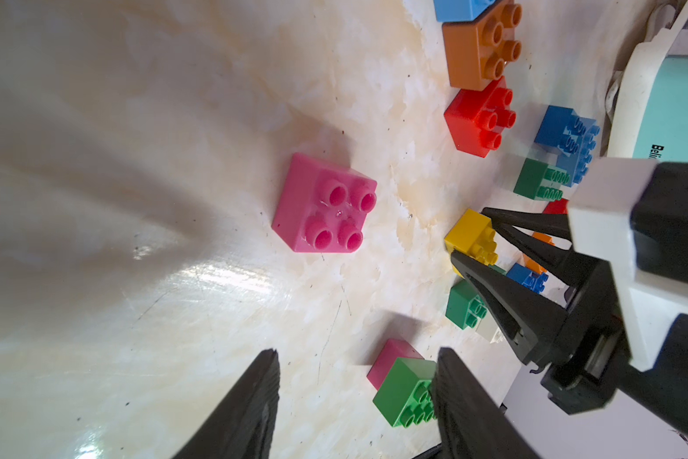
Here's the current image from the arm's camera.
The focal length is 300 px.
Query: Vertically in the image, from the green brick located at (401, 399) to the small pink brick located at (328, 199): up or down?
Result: up
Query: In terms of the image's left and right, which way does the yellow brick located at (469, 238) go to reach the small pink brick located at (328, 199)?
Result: left
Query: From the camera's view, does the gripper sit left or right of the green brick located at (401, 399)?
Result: left
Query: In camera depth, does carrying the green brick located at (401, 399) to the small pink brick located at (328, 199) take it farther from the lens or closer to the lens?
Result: closer
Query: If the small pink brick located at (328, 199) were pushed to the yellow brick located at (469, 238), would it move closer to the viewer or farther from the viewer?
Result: farther
